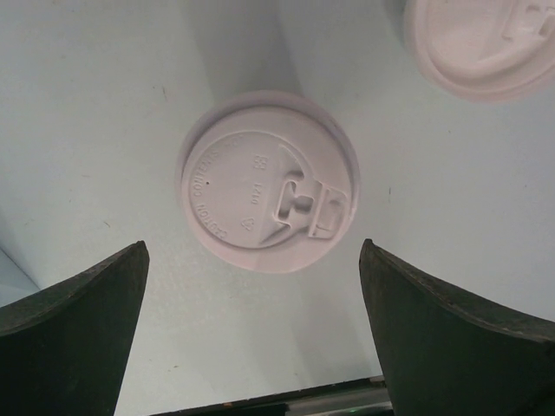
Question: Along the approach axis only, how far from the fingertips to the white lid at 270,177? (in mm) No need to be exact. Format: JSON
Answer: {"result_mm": 36}

